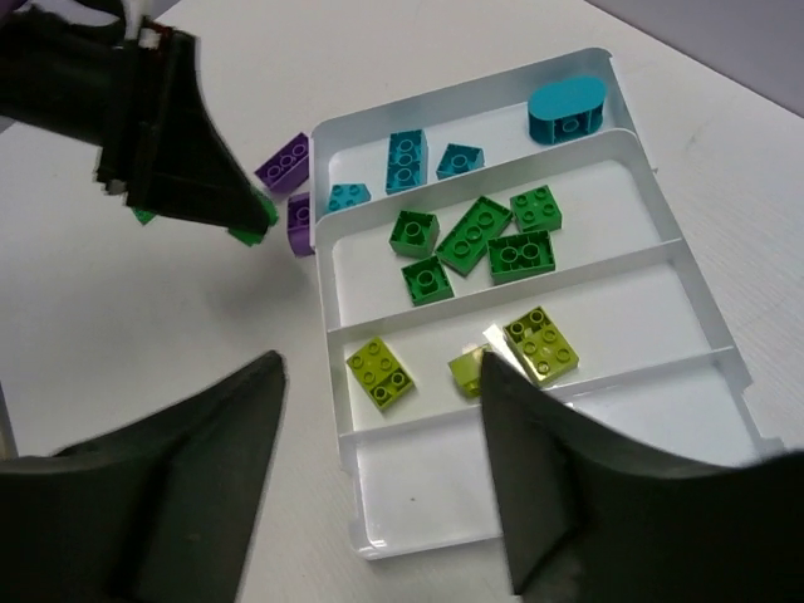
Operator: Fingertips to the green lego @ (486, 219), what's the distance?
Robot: about 0.281 m
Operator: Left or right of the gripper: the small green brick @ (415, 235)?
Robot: right
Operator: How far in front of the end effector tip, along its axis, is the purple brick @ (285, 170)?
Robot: about 0.325 m
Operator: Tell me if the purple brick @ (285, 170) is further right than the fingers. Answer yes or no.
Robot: no
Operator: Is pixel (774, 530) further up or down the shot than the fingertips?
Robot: down
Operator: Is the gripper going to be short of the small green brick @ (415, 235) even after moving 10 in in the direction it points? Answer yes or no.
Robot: no
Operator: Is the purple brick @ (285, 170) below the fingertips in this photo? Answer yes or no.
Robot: no
